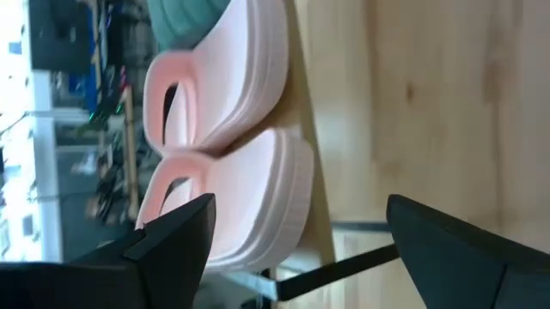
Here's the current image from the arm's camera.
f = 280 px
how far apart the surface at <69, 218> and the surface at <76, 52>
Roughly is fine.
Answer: Roughly 2.0 m
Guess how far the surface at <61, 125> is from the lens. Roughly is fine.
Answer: Roughly 3.1 m
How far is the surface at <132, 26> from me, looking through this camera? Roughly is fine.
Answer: Roughly 2.7 m
